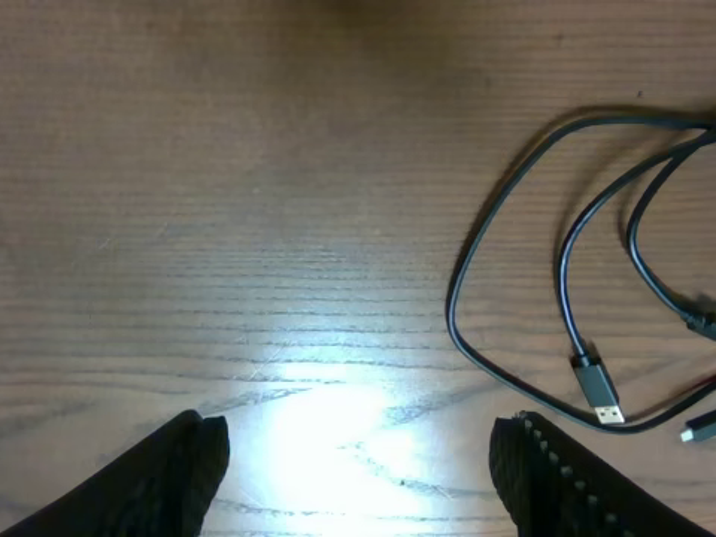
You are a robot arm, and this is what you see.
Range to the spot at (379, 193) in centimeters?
22.6
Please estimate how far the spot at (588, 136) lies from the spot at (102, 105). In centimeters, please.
22.1
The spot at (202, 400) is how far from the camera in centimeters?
23.9
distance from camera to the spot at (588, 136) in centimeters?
23.0
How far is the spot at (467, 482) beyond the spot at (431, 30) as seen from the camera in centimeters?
5.0
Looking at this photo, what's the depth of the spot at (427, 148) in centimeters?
22.4
